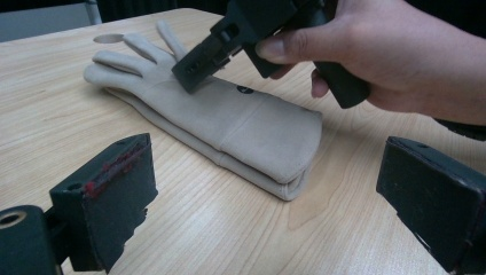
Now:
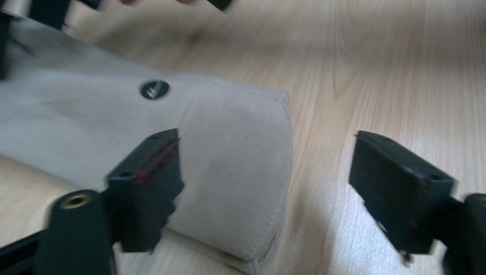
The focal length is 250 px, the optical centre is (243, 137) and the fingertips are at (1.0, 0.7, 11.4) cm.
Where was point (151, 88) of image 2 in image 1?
[244, 89]
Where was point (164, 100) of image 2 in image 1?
[249, 95]
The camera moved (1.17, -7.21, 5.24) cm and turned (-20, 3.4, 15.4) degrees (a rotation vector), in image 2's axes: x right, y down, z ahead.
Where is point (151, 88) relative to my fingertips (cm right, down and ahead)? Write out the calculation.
Match in image 1: (244, 89)
Lens distortion: small
With the camera's turn undone = (244, 89) rotated by (20, -3.4, -15.4) degrees = (201, -8)
Disparity in y = -8 - 88 = -96 px
Pixels from centre = -8 - 137 = -145 px
Depth = (focal length * move down - pixels from centre * move ahead) / disparity = (250 * (-7.21) - (-145) * 5.24) / (-96) = (-1802.5 - (-759.8)) / (-96) = -1042.7 / (-96) = 10.9 cm
Right of the camera = (x - centre x) * depth / focal length = (151 - 243) * 10.9 / 250 = -4.0 cm
Down from the camera = (y - centre y) * depth / focal length = (88 - 137) * 10.9 / 250 = -2.1 cm
Offset = (right, down, depth) - fingertips = (-4.0, -2.1, 10.9) - (1.0, 0.7, 11.4) = (-5.0, -2.8, -0.5) cm
Between the fingers? no
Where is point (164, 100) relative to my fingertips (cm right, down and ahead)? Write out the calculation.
Match in image 1: (249, 95)
Lens distortion: small
With the camera's turn undone = (249, 95) rotated by (20, -3.4, -15.4) degrees = (208, -2)
Disparity in y = -2 - 100 = -102 px
Pixels from centre = -2 - 137 = -139 px
Depth = (focal length * move down - pixels from centre * move ahead) / disparity = (250 * (-7.21) - (-139) * 5.24) / (-102) = (-1802.5 - (-728.36)) / (-102) = -1074.14 / (-102) = 10.5 cm
Right of the camera = (x - centre x) * depth / focal length = (164 - 243) * 10.5 / 250 = -3.3 cm
Down from the camera = (y - centre y) * depth / focal length = (100 - 137) * 10.5 / 250 = -1.6 cm
Offset = (right, down, depth) - fingertips = (-3.3, -1.6, 10.5) - (1.0, 0.7, 11.4) = (-4.3, -2.3, -0.9) cm
Between the fingers? no
